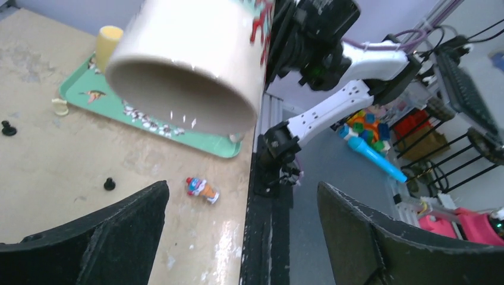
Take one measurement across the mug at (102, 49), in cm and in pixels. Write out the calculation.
Real size: about 10.1 cm
Opposite edges: (96, 62), (114, 26)
Size in pixels = sqrt((114 - 96)^2 + (62 - 26)^2) = 40 px
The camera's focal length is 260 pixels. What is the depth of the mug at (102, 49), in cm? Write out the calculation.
Depth = focal length * real size / size in pixels = 260 * 10.1 / 40 = 65.7 cm
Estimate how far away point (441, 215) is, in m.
0.860
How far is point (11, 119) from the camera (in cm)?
51.1
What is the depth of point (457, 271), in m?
0.049
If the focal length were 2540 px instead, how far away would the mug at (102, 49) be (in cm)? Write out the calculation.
Depth = focal length * real size / size in pixels = 2540 * 10.1 / 40 = 641.4 cm
